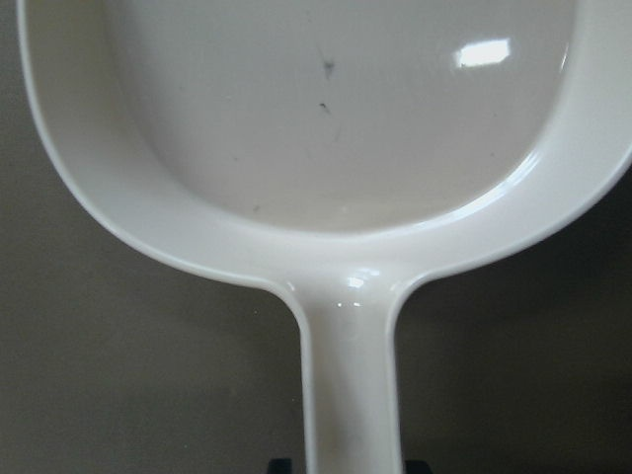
Estimate depth: the surface at (53, 302). Give it in millimeters. Answer: around 230 mm
Is it more than 80 mm from the camera to the surface at (492, 63)? Answer: yes
Say the depth of the surface at (36, 354). Give it in millimeters. Answer: around 234 mm
By what amount is the surface at (211, 281) deeper than the surface at (411, 55) in millimeters? Answer: around 37 mm
Tell me the distance between the surface at (298, 44) and the surface at (492, 63). Give it in millimeters. Answer: around 80 mm
What's the camera depth reading for the surface at (298, 44) in millimeters? Answer: around 190 mm
From where this photo was taken, how far away is the surface at (278, 236) in millimeters? Answer: around 192 mm
What's the distance between the surface at (211, 281) and the surface at (278, 236) in millimeters? Answer: around 53 mm
